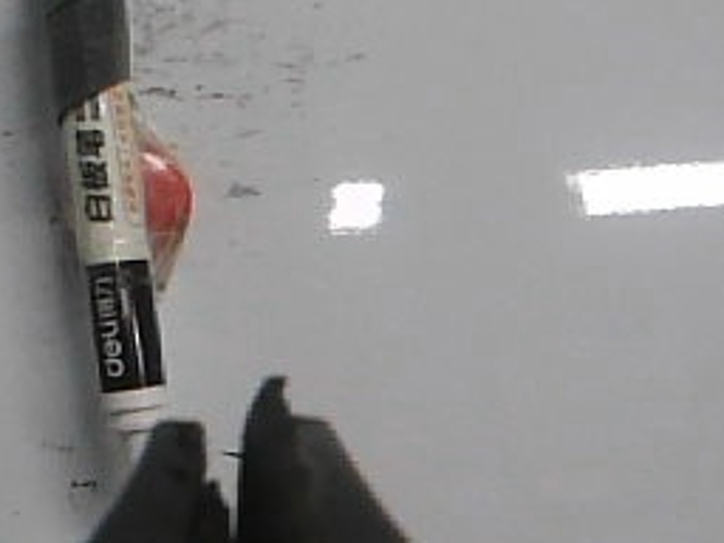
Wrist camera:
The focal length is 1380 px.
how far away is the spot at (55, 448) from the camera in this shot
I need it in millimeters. The spot at (55, 448) sits about 318 mm away.
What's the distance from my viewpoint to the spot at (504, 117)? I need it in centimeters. 33.1 cm or so.
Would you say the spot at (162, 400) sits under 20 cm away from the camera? no
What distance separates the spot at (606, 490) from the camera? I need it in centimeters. Estimated at 33.0 cm.
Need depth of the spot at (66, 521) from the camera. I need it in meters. Estimated at 0.318 m.
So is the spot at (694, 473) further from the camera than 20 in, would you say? no
